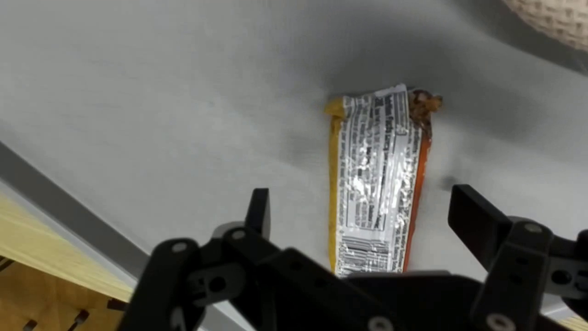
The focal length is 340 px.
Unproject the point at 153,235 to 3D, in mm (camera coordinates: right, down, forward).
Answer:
(-101, 52, 237)

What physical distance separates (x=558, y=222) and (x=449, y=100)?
8.8cm

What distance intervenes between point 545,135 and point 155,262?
0.544ft

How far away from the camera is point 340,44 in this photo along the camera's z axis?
0.483ft

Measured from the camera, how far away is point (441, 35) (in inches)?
5.41

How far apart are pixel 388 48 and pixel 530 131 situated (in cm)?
7.4

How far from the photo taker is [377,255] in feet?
0.556

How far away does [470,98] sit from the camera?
148mm

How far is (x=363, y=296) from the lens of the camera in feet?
0.252

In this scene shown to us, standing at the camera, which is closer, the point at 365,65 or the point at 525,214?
the point at 365,65

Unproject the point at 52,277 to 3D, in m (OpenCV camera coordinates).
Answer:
(-1.225, 0.582, 1.680)

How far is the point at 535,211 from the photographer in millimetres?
168

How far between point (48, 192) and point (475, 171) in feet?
0.864

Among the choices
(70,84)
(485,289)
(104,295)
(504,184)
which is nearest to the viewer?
(485,289)

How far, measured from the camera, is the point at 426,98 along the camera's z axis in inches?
5.44

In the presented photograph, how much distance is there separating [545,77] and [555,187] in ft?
0.185

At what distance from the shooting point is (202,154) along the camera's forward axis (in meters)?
0.192

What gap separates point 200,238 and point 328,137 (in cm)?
11.9

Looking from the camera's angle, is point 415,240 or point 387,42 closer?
point 387,42

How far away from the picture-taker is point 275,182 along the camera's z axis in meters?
0.191

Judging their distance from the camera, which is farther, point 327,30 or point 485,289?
point 327,30

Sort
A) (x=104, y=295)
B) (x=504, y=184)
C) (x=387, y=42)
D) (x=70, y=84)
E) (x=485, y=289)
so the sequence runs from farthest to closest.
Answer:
(x=104, y=295), (x=70, y=84), (x=504, y=184), (x=387, y=42), (x=485, y=289)

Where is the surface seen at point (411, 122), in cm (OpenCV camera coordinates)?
(4.7, -1.6, 13.7)
